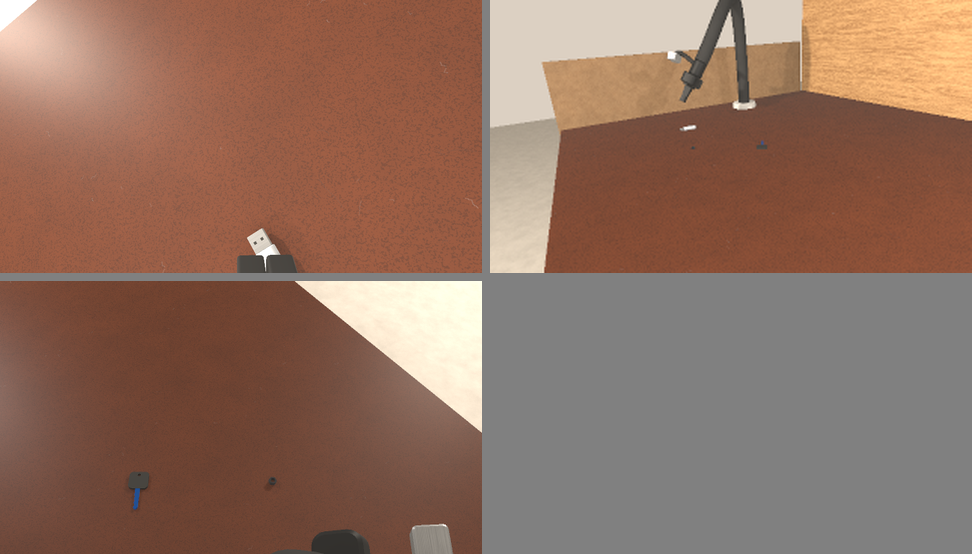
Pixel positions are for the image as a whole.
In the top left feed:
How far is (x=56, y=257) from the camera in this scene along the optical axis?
0.795 ft

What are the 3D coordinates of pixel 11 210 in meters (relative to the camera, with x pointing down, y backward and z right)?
(0.066, -0.268, -0.206)

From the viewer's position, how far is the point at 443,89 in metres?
0.192

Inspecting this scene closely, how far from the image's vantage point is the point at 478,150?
0.178 meters

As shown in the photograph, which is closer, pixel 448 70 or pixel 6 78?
pixel 448 70

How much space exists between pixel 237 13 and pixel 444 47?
156mm

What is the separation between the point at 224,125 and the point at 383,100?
113 mm

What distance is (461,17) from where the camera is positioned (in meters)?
0.200

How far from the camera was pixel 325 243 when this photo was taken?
0.189m

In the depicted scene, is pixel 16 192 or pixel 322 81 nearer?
pixel 322 81

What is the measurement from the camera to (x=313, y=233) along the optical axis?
0.631 ft

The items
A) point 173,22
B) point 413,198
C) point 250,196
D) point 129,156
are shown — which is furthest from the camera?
point 173,22

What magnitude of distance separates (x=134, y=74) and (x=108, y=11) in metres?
0.083

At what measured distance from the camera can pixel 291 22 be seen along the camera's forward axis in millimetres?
235

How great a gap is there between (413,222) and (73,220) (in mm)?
252

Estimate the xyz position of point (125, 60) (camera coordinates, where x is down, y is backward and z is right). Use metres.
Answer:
(-0.069, -0.274, -0.106)

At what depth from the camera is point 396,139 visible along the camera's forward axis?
192mm
